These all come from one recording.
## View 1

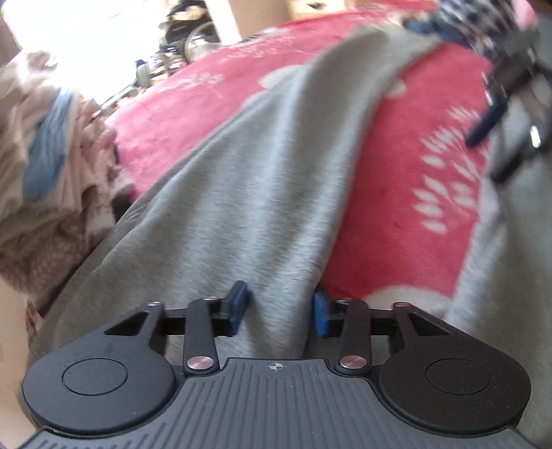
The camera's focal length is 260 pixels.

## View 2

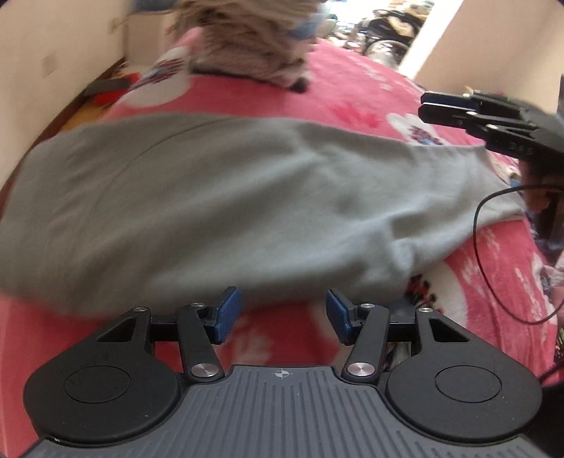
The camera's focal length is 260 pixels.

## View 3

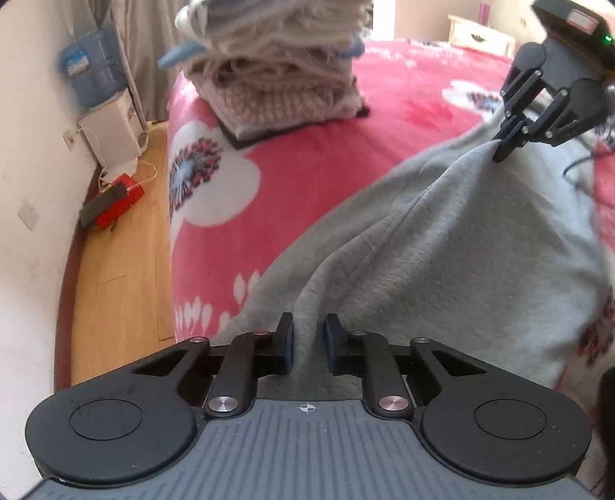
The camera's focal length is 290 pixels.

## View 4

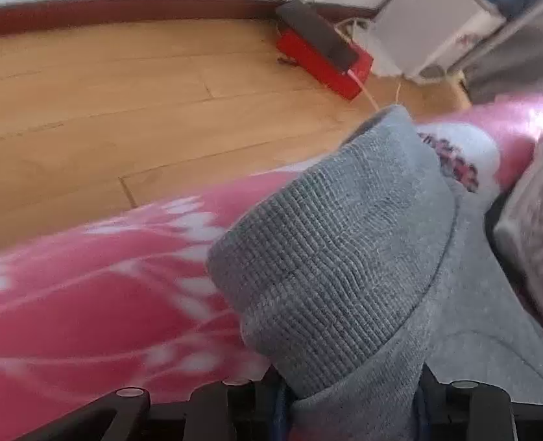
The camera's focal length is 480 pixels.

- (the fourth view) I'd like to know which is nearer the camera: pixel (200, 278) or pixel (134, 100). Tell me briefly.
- Pixel (200, 278), it seems.
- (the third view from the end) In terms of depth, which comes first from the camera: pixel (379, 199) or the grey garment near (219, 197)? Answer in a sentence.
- The nearer one is the grey garment near (219, 197).
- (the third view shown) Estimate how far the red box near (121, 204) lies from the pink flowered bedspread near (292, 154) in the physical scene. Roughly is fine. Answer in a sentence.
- I'd say 979 millimeters.
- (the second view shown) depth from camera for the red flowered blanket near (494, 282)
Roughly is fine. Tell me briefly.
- Roughly 306 millimeters.
